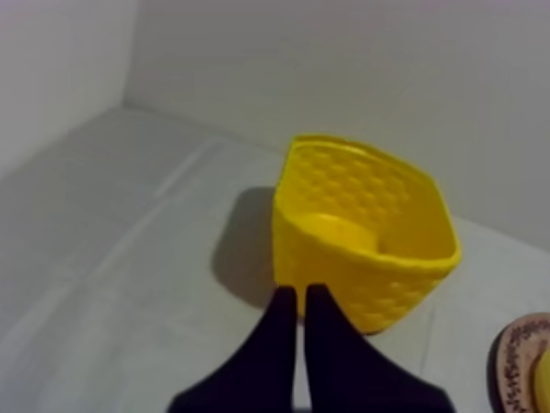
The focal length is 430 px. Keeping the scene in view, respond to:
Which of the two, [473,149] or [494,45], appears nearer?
[494,45]

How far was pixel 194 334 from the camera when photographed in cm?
37.6

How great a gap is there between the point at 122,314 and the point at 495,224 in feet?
2.066

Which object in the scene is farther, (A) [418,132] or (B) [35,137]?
(A) [418,132]

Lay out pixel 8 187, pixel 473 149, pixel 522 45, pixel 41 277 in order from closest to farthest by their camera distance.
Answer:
pixel 41 277 < pixel 8 187 < pixel 522 45 < pixel 473 149

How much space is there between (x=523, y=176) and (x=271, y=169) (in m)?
0.433

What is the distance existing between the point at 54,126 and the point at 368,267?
521mm

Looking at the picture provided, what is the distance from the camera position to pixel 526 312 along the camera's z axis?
0.517m

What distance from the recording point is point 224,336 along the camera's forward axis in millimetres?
384

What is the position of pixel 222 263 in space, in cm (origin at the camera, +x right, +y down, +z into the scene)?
(-5.9, 6.3, 47.1)

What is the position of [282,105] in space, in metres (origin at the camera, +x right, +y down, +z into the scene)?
(0.012, -0.170, 0.705)

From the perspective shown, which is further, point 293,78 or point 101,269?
point 293,78

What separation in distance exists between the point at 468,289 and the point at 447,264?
0.711ft

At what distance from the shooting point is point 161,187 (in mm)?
570

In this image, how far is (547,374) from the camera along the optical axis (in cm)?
37.5

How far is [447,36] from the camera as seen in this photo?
58.4 cm

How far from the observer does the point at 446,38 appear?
0.585 m

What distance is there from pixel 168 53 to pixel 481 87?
0.540 m

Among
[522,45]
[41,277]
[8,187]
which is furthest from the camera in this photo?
[522,45]

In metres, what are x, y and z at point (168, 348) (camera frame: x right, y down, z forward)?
(-0.095, 0.125, 0.354)

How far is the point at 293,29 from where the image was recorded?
64.5cm

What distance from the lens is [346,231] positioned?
581 millimetres

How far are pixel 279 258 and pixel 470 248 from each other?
1.250 feet
